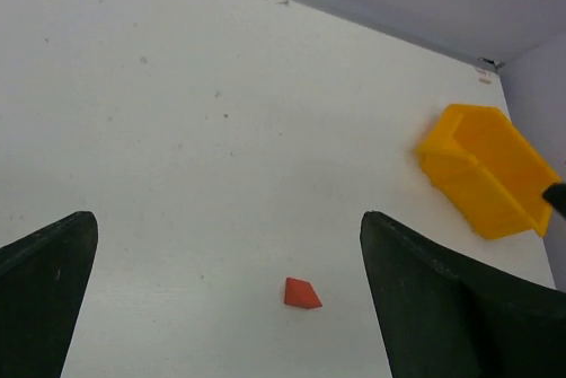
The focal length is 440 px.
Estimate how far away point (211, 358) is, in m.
0.404
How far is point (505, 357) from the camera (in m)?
0.066
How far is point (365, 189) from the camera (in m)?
0.565
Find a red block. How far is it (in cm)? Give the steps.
Location: (301, 292)
Endpoints: (300, 308), (305, 282)
Apparent size = √((305 − 300)² + (308 − 282)²) = 26 px
Real size ≈ 2.8 cm
Depth = focal length × real size ÷ apparent size = 440 × 2.8 ÷ 26 = 47.4 cm
